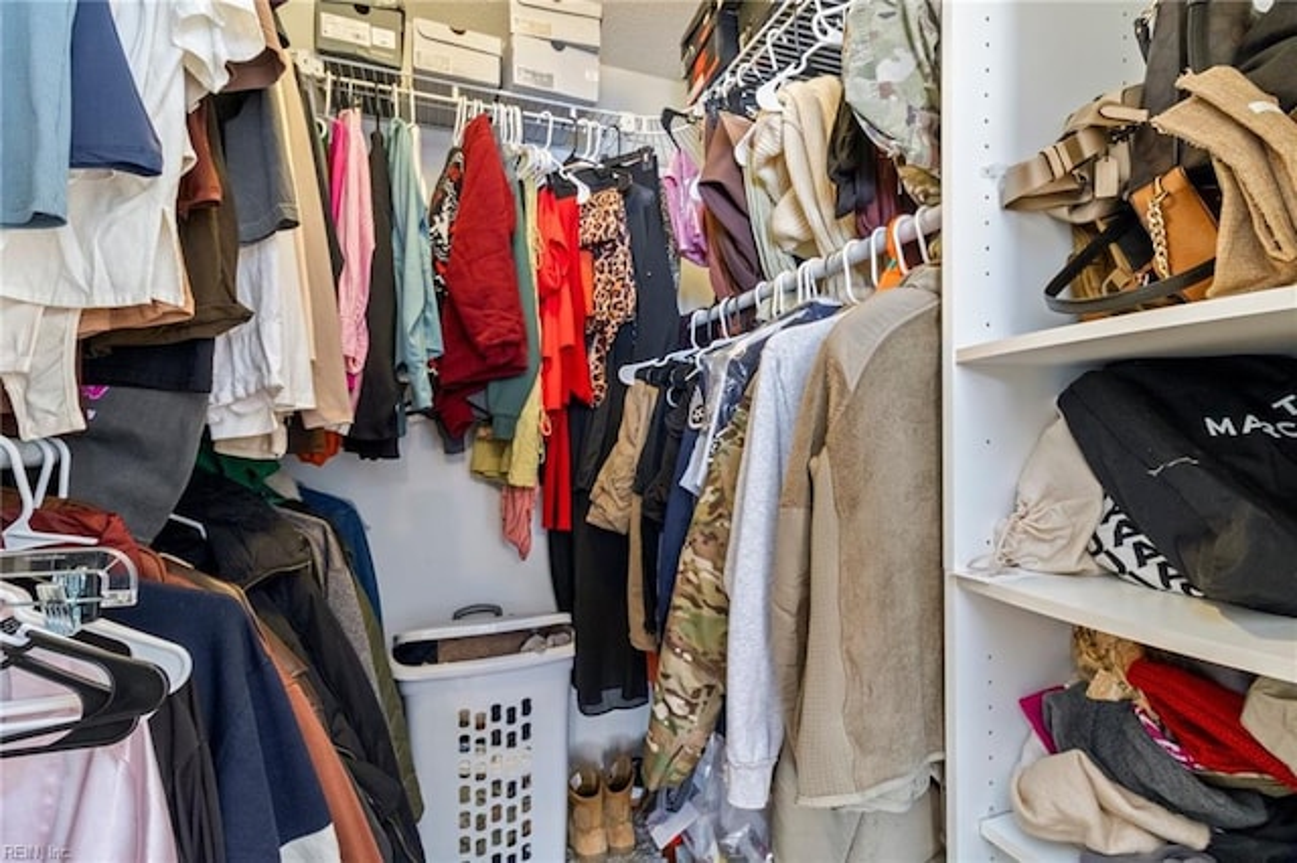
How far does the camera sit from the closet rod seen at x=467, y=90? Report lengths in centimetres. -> The camera is separated from the closet rod seen at x=467, y=90 by 242.7 cm.
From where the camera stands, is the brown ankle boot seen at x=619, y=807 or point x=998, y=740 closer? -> Of the brown ankle boot seen at x=619, y=807 and point x=998, y=740, the lower depth value goes to point x=998, y=740.
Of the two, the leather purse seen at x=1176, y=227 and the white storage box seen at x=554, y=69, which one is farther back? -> Comparing the white storage box seen at x=554, y=69 and the leather purse seen at x=1176, y=227, the more distant object is the white storage box.
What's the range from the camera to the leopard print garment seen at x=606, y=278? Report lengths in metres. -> Along the camera's viewing axis, the leopard print garment seen at x=606, y=278 is 2.399 m out.
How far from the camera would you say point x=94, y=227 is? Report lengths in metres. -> Point x=94, y=227 is at a depth of 1.156 m.
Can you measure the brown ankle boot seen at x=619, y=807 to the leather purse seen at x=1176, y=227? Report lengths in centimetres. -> The vector from the brown ankle boot seen at x=619, y=807 to the leather purse seen at x=1176, y=227 has a length of 221.0 cm.
